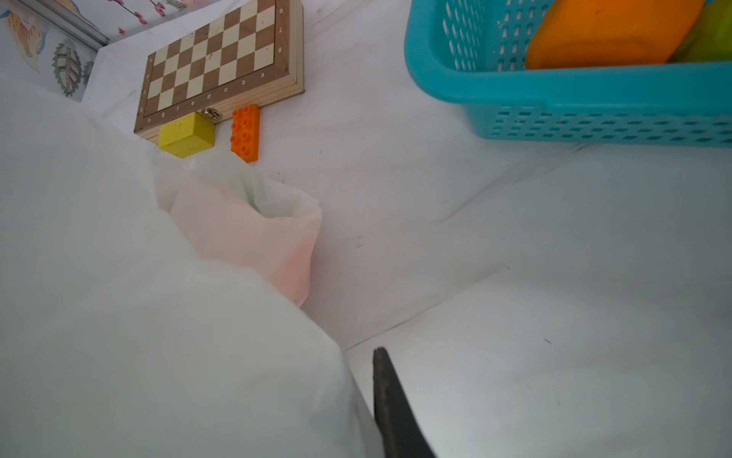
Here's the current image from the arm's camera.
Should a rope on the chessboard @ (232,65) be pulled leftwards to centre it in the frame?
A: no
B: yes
A

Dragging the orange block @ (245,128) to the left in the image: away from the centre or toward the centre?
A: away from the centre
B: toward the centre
A

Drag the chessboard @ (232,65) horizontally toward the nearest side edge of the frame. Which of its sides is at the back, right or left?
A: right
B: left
A

